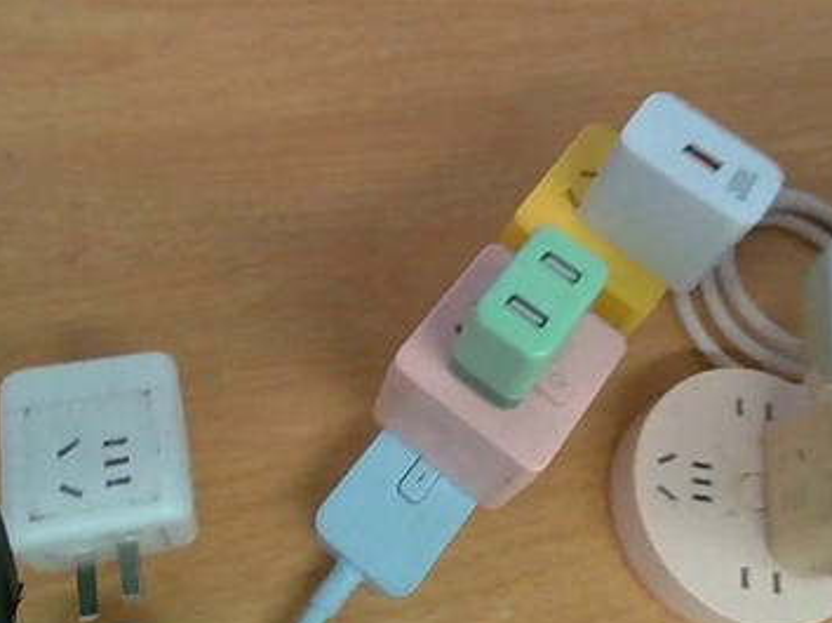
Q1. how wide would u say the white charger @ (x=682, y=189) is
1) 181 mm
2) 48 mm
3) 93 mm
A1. 2)

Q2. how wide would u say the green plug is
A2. 25 mm

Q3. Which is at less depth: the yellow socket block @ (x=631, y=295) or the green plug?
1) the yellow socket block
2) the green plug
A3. 2)

